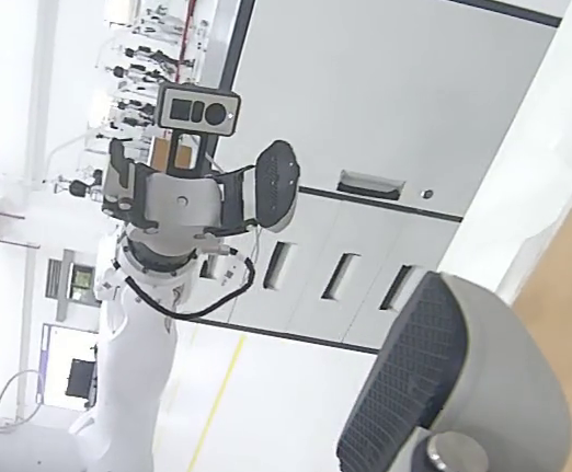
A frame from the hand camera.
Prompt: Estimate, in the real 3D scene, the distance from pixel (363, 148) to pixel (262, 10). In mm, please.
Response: around 311 mm

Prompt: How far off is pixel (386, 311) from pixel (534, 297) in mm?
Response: around 857 mm

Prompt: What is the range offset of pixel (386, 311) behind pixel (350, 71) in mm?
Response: around 241 mm

